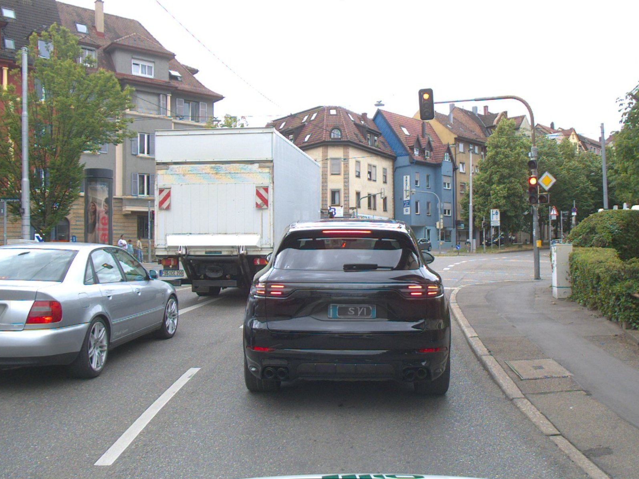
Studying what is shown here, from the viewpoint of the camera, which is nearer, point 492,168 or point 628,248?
point 628,248

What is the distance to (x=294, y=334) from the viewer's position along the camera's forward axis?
560 cm

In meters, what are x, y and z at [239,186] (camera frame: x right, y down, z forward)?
(-1.63, -1.03, 13.24)

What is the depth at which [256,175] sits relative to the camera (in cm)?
1319

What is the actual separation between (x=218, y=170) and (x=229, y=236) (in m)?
1.30

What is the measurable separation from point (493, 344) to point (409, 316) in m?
3.02

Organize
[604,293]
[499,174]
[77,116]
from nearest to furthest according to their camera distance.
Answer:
1. [604,293]
2. [77,116]
3. [499,174]

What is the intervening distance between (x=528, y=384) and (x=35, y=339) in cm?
476

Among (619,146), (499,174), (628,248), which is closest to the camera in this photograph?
(628,248)

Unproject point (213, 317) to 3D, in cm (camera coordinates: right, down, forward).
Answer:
(-193, 136, 1187)

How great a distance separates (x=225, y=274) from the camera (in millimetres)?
13462

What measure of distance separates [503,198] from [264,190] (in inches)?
2117

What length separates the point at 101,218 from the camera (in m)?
34.0

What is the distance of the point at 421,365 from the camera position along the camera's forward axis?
17.8 ft

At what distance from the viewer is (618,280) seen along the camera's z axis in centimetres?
914

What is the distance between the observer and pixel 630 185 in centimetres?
1660

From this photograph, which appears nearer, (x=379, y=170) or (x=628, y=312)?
(x=628, y=312)

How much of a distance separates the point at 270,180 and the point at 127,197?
4220 cm

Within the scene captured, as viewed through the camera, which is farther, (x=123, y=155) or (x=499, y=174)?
(x=499, y=174)

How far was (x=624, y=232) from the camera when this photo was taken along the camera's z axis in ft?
50.1

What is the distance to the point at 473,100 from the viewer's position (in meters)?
21.5

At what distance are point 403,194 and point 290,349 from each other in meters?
73.5

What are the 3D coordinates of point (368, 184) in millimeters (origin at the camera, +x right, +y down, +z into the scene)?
(5654, -6034, 73379)
